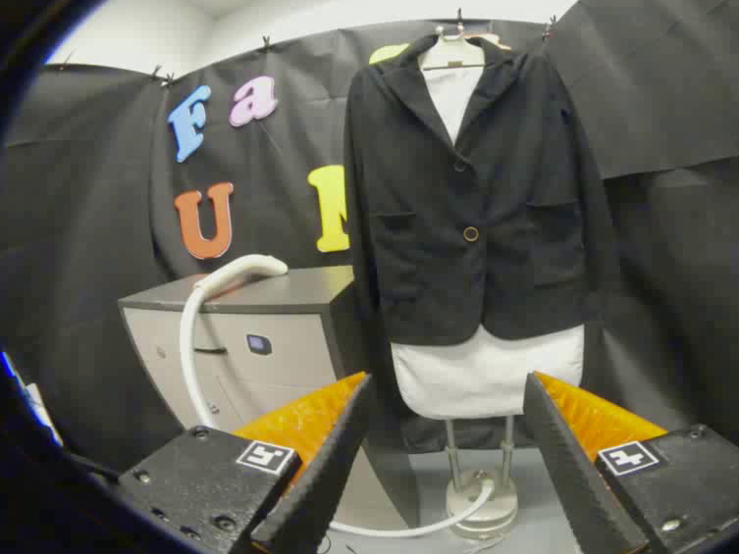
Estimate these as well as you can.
<question>If you measured from the camera, would the surface at (353, 145) or the surface at (323, 245) be closer?</question>
<answer>surface at (353, 145)</answer>
<question>If you measured from the camera, would the surface at (416, 119) or the surface at (223, 259) be closer?</question>
<answer>surface at (416, 119)</answer>
<question>If you measured from the camera, would the surface at (640, 60) or the surface at (314, 135) be closer?</question>
<answer>surface at (640, 60)</answer>
<question>Give me the depth of the surface at (635, 159). Use m. Number only.</question>
<answer>0.517</answer>
